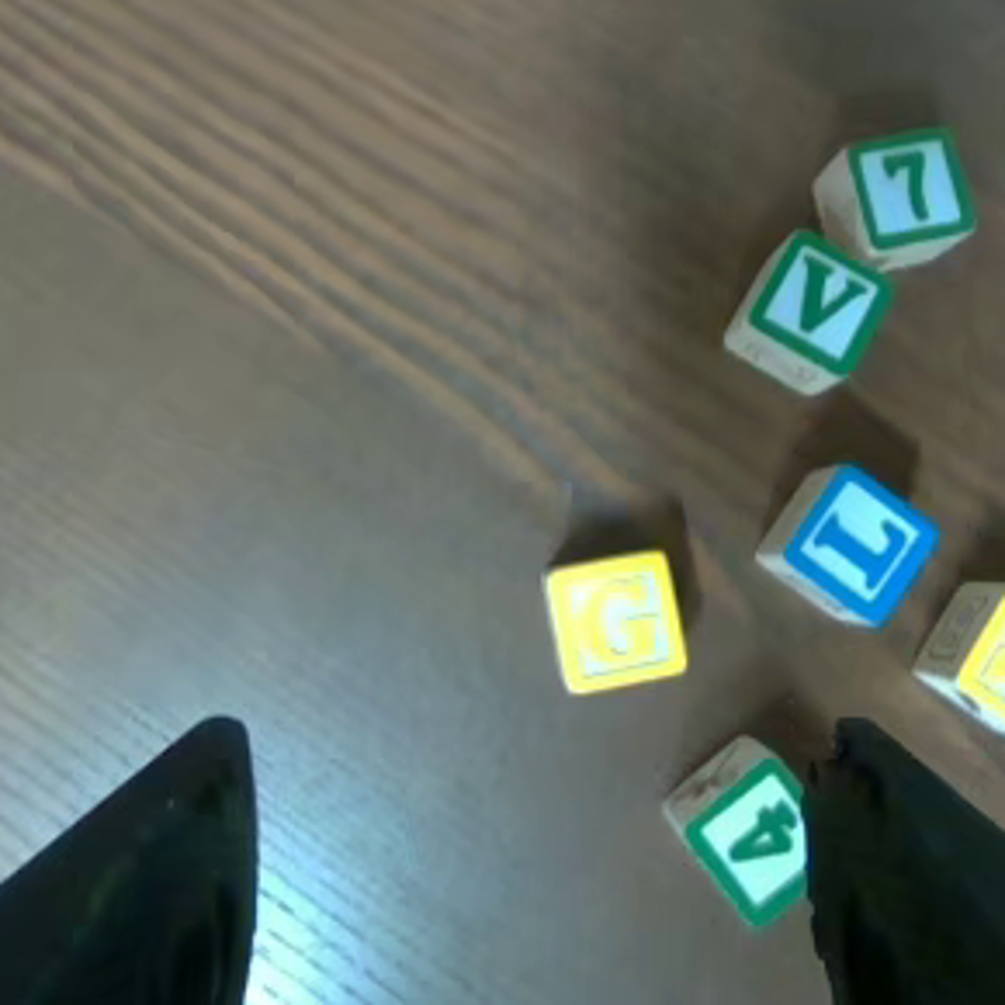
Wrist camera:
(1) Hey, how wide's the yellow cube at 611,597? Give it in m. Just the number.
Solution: 0.030
